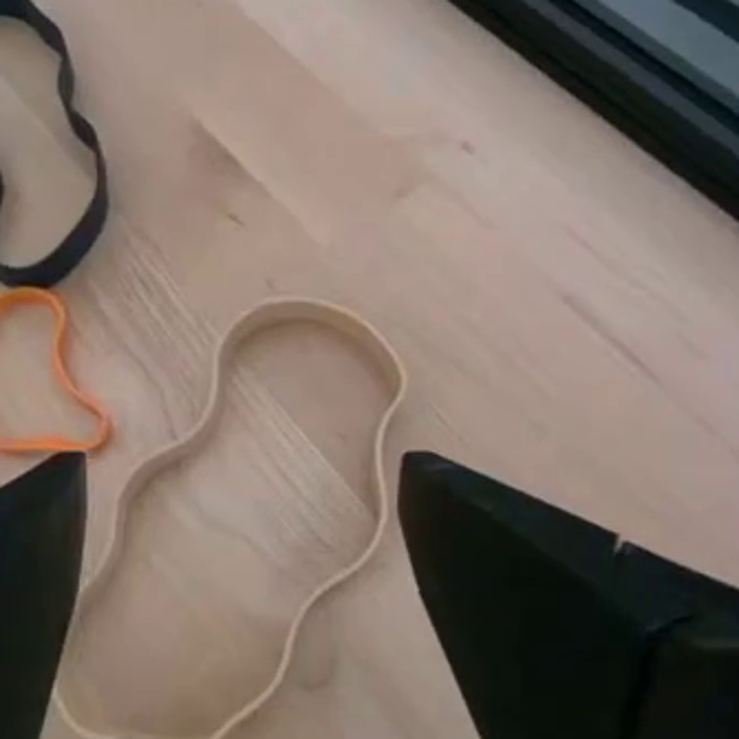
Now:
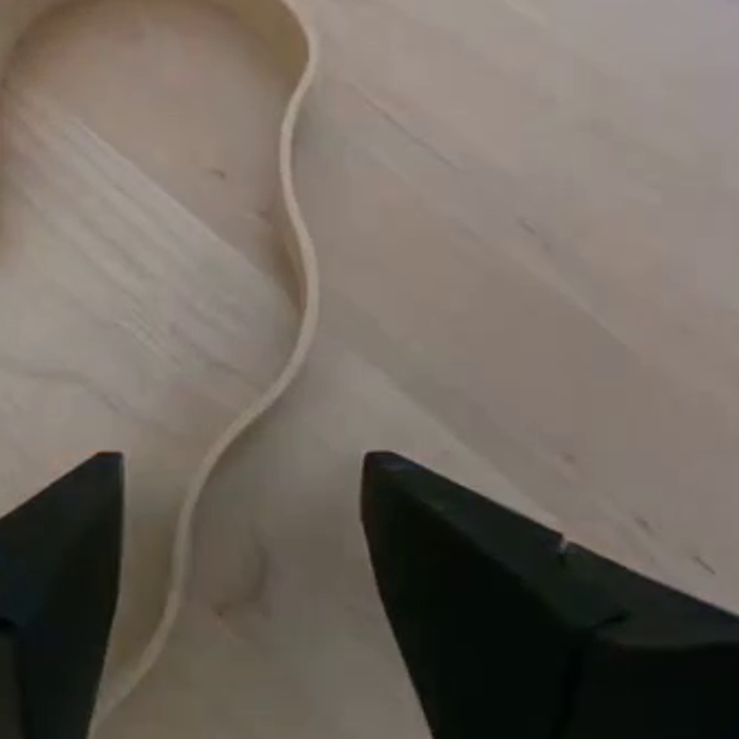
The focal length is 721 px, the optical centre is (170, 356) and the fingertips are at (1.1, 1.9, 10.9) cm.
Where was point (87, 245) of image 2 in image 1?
[261, 462]
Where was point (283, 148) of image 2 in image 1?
[379, 431]
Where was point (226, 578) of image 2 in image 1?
[314, 670]
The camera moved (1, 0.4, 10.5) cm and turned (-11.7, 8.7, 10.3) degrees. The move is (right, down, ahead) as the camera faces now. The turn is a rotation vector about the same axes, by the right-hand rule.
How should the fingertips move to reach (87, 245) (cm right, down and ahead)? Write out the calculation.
Match in image 1: (261, 462)
Lens distortion: small
Without the rotation = (261, 462) rotated by (11.7, -8.7, -10.3) degrees = (155, 306)
Shift in x = 155 - 87 = 68 px
Pixels from centre = 155 - 170 = -15 px
Depth = (focal length * move right - pixels from centre * move ahead) / shift = (721 * 1 - (-15) * 10.5) / 68 = (721 - (-157.5)) / 68 = 878.5 / 68 = 12.9 cm
Right of the camera = (x - centre x) * depth / focal length = (87 - 170) * 12.9 / 721 = -1.5 cm
Down from the camera = (y - centre y) * depth / focal length = (245 - 356) * 12.9 / 721 = -2.0 cm
Offset = (right, down, depth) - fingertips = (-1.5, -2.0, 12.9) - (1.1, 1.9, 10.9) = (-2.6, -3.9, 2.0) cm
Between the fingers? no
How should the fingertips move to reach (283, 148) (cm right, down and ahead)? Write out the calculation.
Match in image 1: (379, 431)
Lens distortion: small
Without the rotation = (379, 431) rotated by (11.7, -8.7, -10.3) degrees = (262, 256)
Shift in y = 256 - 148 = 108 px
Pixels from centre = 256 - 356 = -100 px
Depth = (focal length * move down - pixels from centre * move ahead) / shift = (721 * 0.4 - (-100) * 10.5) / 108 = (288.4 - (-1050)) / 108 = 1338.4 / 108 = 12.4 cm
Right of the camera = (x - centre x) * depth / focal length = (283 - 170) * 12.4 / 721 = 1.9 cm
Down from the camera = (y - centre y) * depth / focal length = (148 - 356) * 12.4 / 721 = -3.6 cm
Offset = (right, down, depth) - fingertips = (1.9, -3.6, 12.4) - (1.1, 1.9, 10.9) = (0.8, -5.5, 1.5) cm
Between the fingers? no
